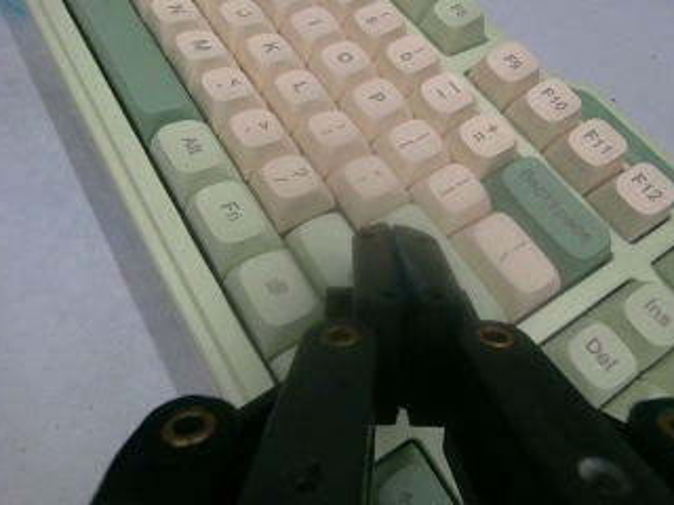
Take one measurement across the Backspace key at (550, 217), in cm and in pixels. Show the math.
True span ≈ 3.6 cm
Edge pixels: (507, 166), (594, 269)
Span in the image = sqrt((594 - 507)^2 + (269 - 166)^2) = 135 px
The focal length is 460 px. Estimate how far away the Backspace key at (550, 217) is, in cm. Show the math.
Distance = focal length * true span / span in the image = 460 * 3.6 / 135 = 12.3 cm
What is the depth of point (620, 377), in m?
0.105
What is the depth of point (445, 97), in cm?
13.8
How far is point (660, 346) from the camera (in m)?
0.108
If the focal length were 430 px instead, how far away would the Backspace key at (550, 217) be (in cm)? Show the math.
Distance = focal length * true span / span in the image = 430 * 3.6 / 135 = 11.5 cm
